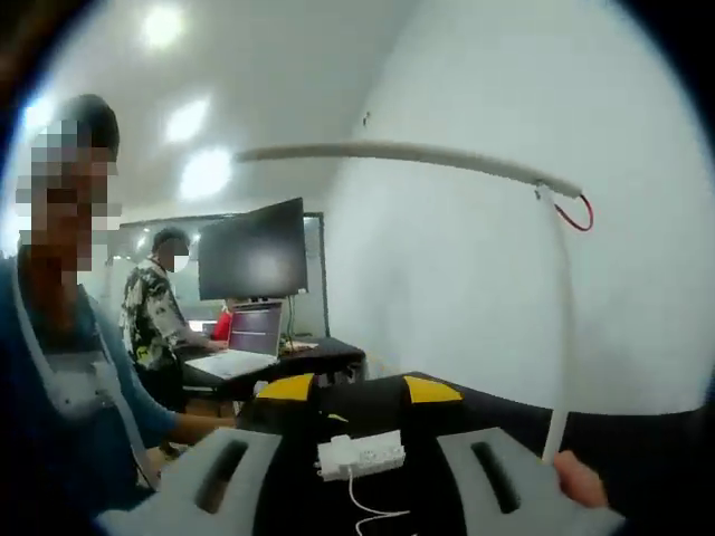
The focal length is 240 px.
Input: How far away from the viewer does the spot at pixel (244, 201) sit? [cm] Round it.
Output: about 243 centimetres
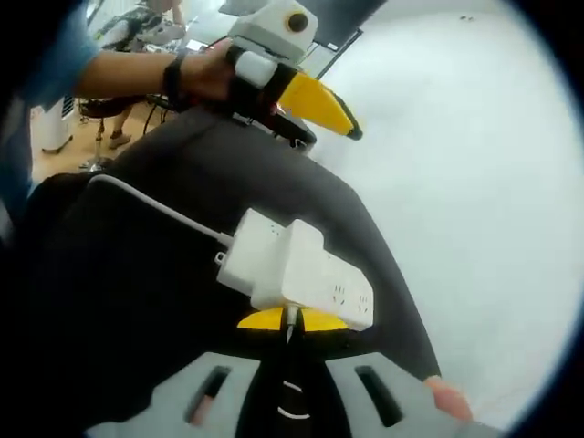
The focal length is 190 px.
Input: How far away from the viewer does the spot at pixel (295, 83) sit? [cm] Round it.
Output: about 10 centimetres
